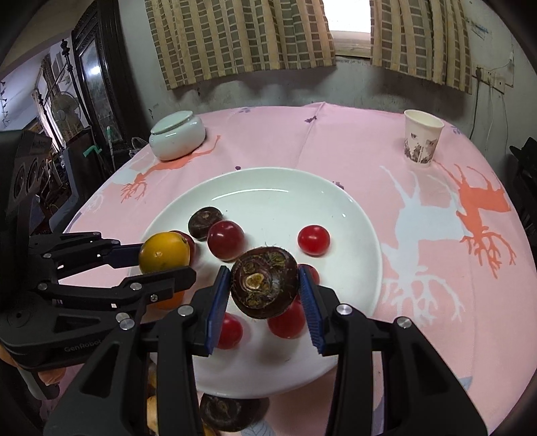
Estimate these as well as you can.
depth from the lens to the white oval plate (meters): 0.25
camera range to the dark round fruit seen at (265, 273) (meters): 0.11
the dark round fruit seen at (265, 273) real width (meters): 0.04
